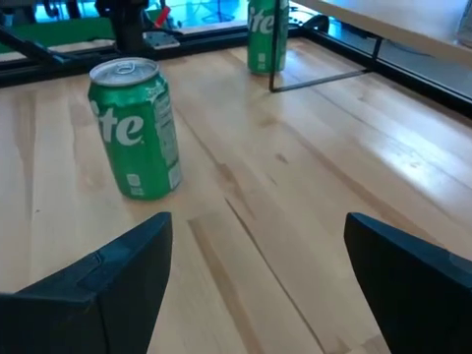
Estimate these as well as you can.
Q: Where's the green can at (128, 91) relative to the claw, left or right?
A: Left.
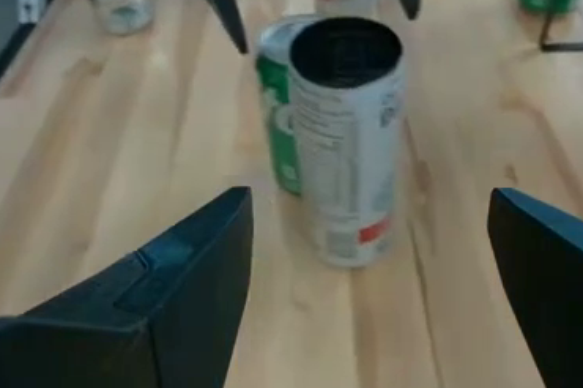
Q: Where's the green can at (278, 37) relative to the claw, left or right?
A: Left.
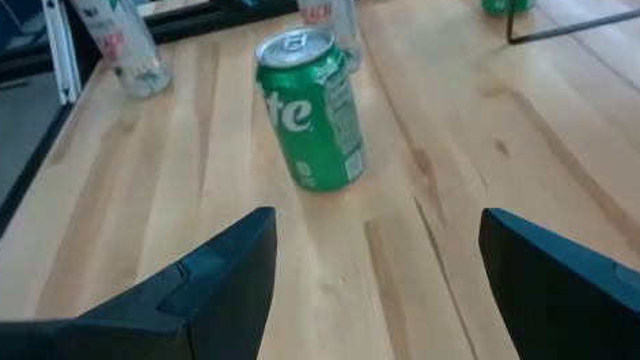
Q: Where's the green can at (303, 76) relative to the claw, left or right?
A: Left.
